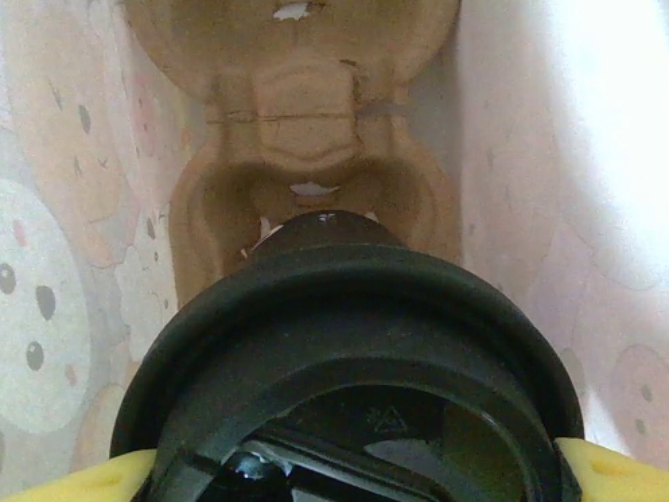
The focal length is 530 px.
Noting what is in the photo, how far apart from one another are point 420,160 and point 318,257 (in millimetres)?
129

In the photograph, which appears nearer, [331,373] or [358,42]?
[331,373]

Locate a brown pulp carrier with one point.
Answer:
(302, 93)

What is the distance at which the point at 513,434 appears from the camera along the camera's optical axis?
0.075m

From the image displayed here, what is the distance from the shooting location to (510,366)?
0.088 metres

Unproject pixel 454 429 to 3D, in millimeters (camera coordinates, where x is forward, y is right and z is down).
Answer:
(77, 18, 27)

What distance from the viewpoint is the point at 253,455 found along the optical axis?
0.251ft

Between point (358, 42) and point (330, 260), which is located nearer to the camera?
point (330, 260)

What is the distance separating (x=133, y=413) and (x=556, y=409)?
2.90 inches

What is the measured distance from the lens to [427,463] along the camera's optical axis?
0.258 feet

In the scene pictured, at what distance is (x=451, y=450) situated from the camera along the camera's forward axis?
0.078m

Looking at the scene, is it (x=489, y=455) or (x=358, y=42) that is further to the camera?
(x=358, y=42)

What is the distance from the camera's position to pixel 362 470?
3.03 inches

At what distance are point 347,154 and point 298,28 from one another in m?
0.050

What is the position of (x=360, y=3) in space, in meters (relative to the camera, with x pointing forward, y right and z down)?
(0.197, 0.010, -0.092)

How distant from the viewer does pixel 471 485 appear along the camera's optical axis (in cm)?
7.9

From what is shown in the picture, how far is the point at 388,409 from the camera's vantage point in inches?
3.00

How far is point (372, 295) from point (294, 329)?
0.046 ft
